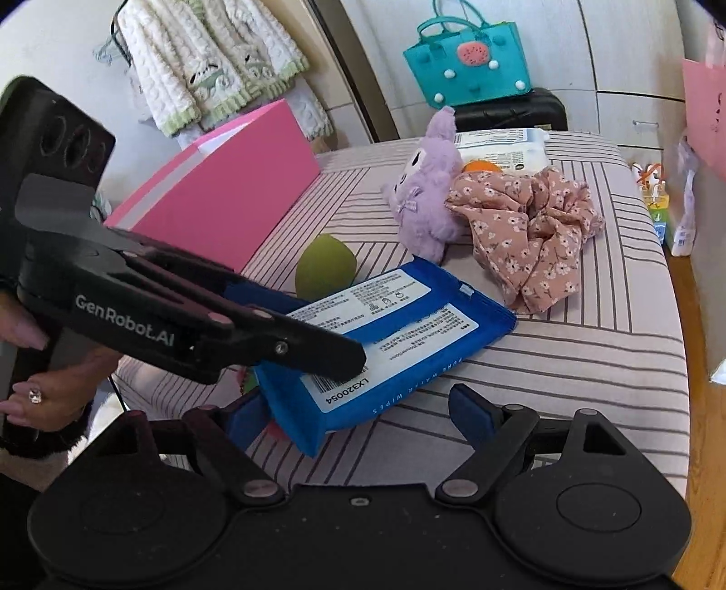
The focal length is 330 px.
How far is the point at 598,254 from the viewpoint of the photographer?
17.4cm

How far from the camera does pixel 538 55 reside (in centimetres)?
65.0

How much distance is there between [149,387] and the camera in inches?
9.95

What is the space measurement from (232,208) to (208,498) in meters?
0.294

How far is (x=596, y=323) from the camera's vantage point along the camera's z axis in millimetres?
148

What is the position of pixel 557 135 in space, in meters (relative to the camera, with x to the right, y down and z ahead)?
(0.214, -0.193, 0.280)

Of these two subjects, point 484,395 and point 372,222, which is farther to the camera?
point 372,222

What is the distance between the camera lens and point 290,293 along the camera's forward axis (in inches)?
10.26

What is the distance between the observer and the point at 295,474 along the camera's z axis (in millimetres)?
160

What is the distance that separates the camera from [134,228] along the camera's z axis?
0.212 metres

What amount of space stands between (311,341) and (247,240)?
23.2 cm

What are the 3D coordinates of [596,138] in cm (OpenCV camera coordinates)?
(25.4, -19.0, 25.8)

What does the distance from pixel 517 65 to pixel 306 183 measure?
0.675 m

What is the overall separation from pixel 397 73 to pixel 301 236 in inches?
35.54

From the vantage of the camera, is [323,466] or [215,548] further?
[323,466]

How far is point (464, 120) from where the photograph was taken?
73.5 centimetres

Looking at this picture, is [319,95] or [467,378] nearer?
[467,378]
